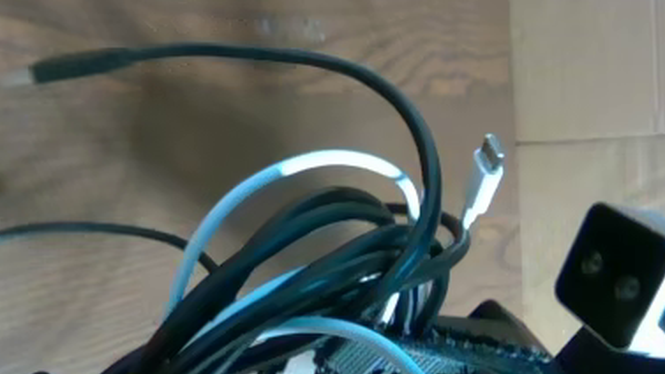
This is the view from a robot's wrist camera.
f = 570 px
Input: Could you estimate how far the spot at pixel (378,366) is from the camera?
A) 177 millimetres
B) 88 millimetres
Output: A
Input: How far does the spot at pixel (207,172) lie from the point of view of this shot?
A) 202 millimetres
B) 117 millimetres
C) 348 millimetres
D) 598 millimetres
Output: C
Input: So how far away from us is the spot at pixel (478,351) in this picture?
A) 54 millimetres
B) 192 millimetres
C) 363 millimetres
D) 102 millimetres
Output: B
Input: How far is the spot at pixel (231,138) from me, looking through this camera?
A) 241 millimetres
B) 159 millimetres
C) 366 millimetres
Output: C
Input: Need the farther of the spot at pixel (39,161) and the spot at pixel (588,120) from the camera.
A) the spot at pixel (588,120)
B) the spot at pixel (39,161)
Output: A
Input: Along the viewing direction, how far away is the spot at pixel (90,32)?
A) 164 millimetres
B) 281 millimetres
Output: B
